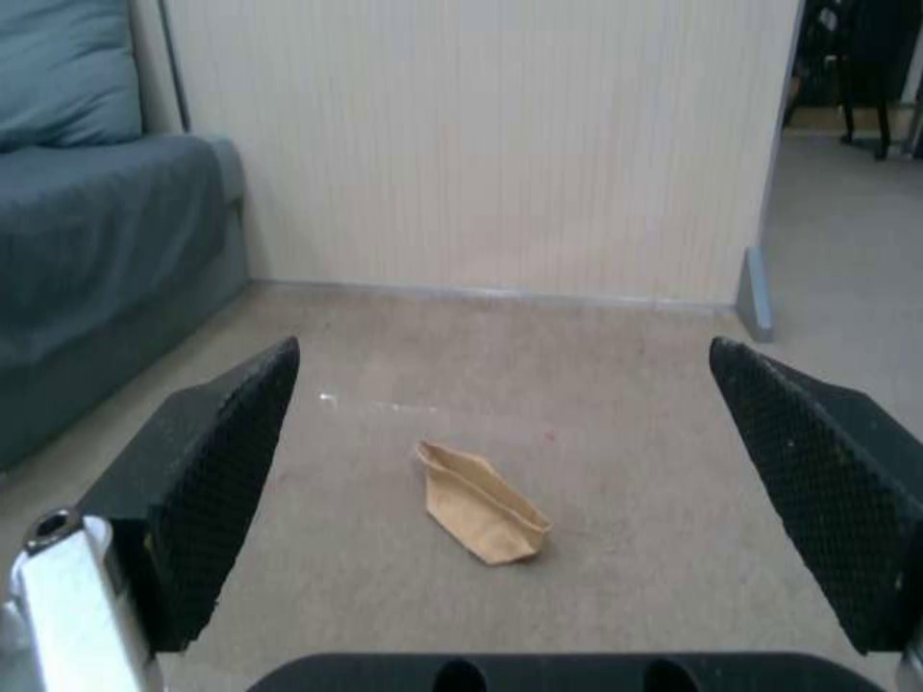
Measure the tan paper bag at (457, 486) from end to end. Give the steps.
True size ~ 20.7 cm
Edges: (416, 447), (529, 556)
Apparent size = sqrt((529 - 416)**2 + (556 - 447)**2) = 157 px
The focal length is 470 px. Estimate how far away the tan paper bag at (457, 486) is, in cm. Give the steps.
Depth = focal length * true size / apparent size = 470 * 20.7 / 157 = 62.0 cm
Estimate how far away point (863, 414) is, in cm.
8.7
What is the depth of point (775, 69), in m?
0.873
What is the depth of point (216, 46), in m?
1.068
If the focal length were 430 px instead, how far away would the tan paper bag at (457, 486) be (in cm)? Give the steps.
Depth = focal length * true size / apparent size = 430 * 20.7 / 157 = 56.7 cm
